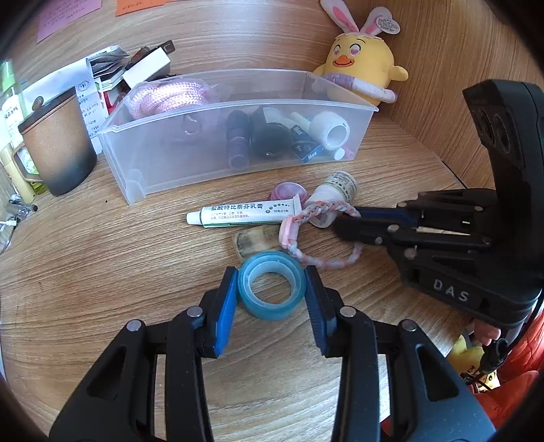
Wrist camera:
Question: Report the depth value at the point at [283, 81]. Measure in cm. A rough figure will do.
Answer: 27

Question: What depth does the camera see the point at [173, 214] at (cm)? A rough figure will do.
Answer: 16

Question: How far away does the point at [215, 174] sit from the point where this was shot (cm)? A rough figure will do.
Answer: 18

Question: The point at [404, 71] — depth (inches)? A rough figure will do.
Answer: 9

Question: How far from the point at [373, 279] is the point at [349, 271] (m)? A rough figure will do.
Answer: 0.02

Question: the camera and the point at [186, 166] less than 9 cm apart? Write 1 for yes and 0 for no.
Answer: 0

